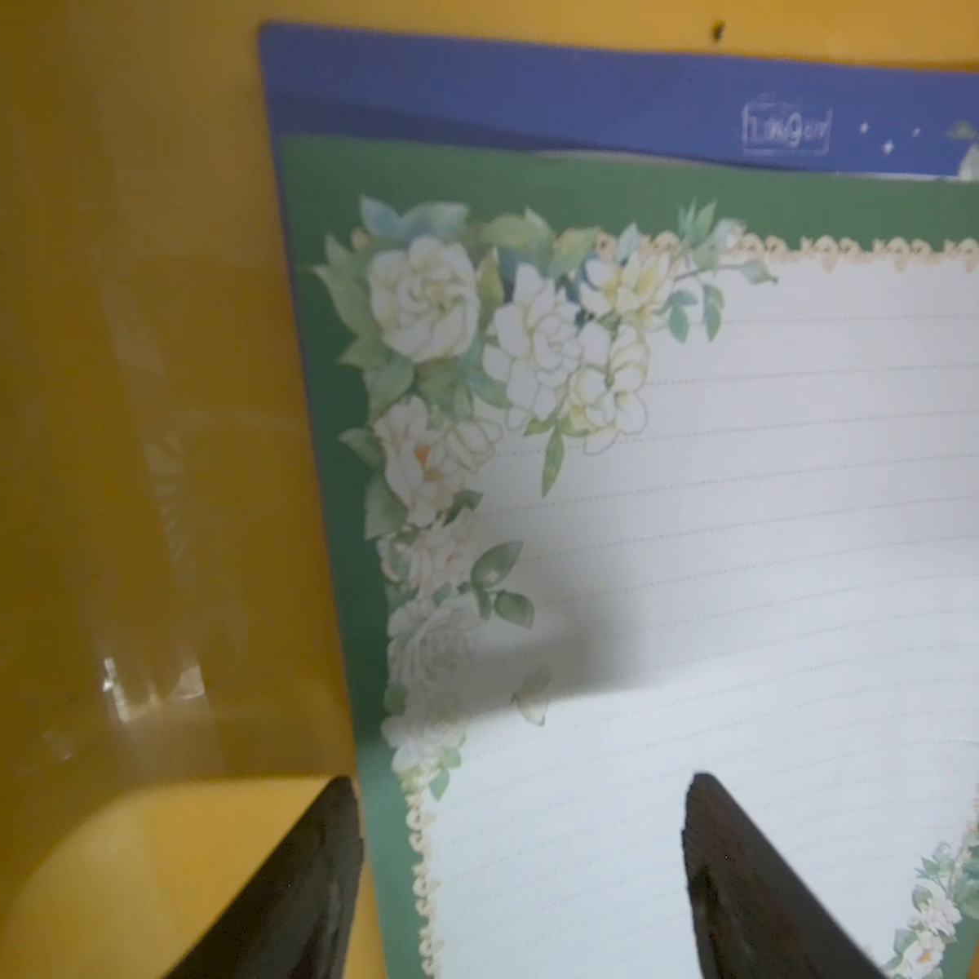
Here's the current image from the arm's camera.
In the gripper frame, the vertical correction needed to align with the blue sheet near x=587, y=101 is 98 mm up.
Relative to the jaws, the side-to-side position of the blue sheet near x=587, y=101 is 9 mm to the right.
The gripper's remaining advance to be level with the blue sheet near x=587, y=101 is 28 mm.
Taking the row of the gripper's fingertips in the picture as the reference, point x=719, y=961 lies below it.
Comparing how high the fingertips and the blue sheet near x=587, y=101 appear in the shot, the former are lower.
